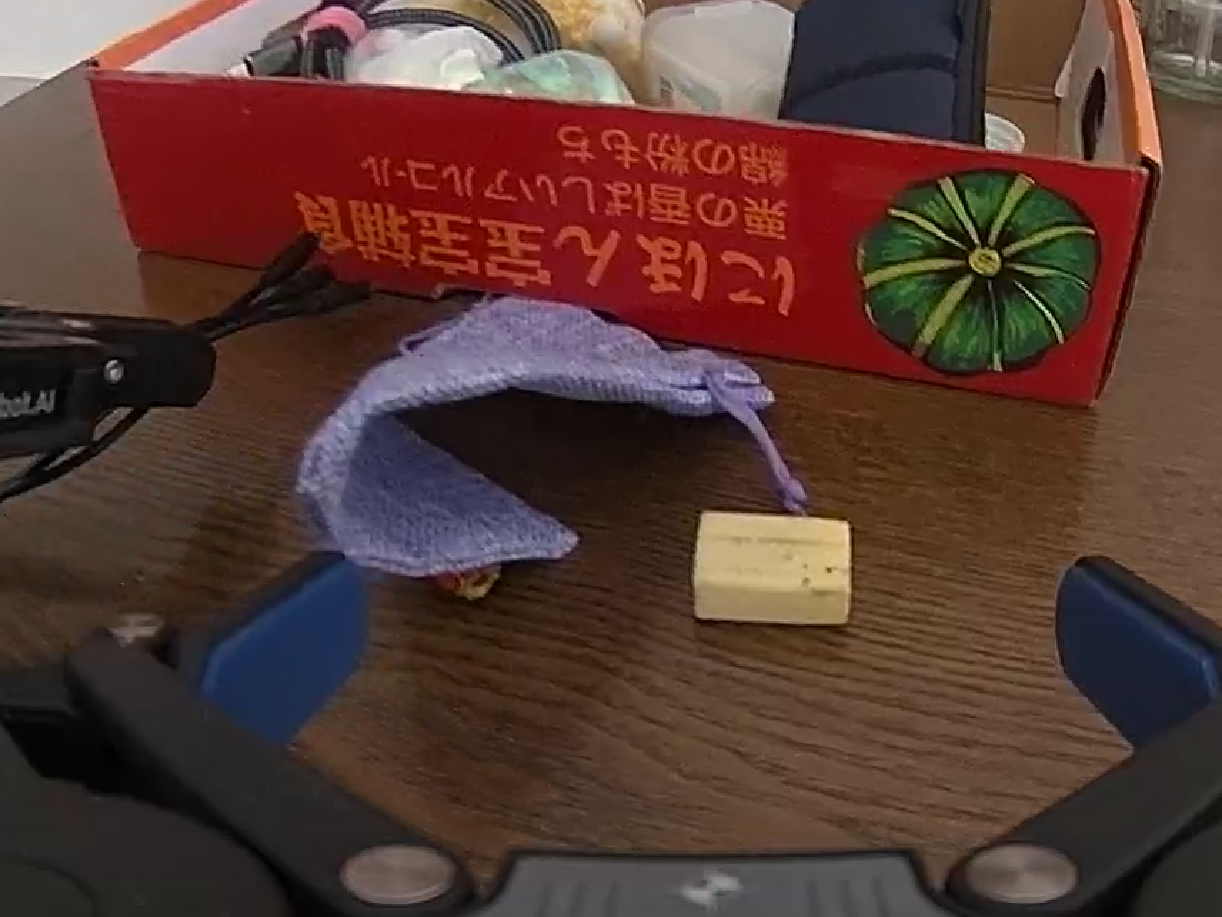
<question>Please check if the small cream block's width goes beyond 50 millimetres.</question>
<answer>No</answer>
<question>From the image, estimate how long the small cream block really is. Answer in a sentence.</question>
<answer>Measured end to end, the small cream block is approximately 31 millimetres.</answer>
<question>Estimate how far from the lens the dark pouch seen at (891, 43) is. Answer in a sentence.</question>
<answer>The depth of the dark pouch seen at (891, 43) is 303 millimetres.</answer>
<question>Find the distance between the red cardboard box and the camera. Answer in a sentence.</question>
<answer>The photo places the red cardboard box at a depth of 260 millimetres.</answer>
